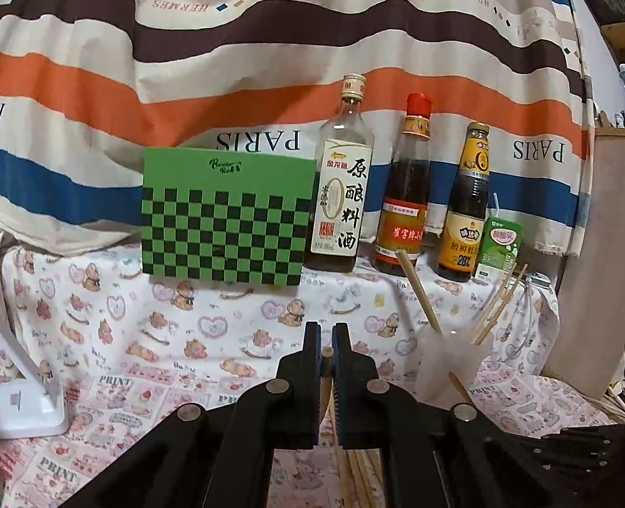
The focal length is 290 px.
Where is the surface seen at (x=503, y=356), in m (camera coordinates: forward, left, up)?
(0.432, -0.366, -0.199)

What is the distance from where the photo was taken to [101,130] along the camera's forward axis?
0.816 feet

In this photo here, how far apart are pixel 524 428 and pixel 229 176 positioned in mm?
471

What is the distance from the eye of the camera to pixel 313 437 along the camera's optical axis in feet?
0.221

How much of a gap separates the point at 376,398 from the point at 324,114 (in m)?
0.395

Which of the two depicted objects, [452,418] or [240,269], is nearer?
[452,418]

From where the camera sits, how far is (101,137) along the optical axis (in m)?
0.253

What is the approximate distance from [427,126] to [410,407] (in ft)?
1.197

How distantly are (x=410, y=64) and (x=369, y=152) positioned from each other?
185mm

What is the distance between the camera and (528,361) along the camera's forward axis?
452 millimetres

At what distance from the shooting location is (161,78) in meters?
0.266

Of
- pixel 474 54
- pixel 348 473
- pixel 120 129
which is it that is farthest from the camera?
pixel 474 54

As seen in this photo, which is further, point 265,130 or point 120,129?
point 265,130

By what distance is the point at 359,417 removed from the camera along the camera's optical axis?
2.83 inches

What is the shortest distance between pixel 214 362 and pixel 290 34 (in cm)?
42.9

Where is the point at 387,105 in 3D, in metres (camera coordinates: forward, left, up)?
(0.337, -0.099, 0.201)

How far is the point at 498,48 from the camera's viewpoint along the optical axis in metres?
0.311

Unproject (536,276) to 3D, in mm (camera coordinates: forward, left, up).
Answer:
(420, -430, -42)

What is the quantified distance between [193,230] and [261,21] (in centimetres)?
25.9

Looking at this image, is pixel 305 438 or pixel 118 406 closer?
pixel 305 438

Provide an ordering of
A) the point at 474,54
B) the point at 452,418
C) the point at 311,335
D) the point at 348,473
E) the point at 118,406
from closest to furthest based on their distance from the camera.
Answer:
1. the point at 452,418
2. the point at 311,335
3. the point at 348,473
4. the point at 118,406
5. the point at 474,54

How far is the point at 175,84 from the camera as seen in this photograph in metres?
0.270

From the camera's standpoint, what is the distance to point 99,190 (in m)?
0.275
